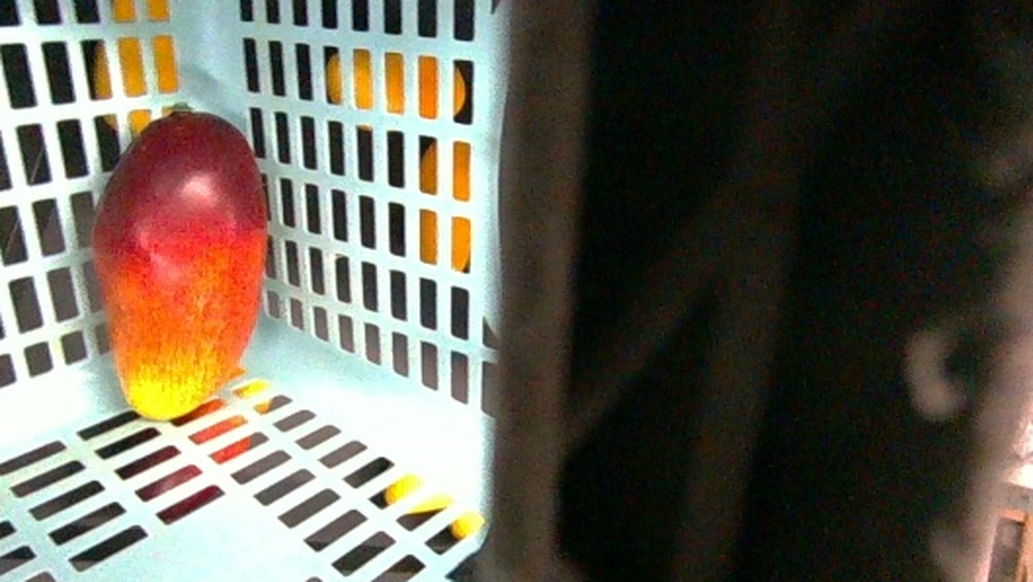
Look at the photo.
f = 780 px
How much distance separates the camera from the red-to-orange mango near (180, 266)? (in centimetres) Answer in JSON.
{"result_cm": 27.3}
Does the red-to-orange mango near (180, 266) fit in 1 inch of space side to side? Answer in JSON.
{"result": false}
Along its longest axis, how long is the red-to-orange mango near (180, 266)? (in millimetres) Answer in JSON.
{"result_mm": 115}
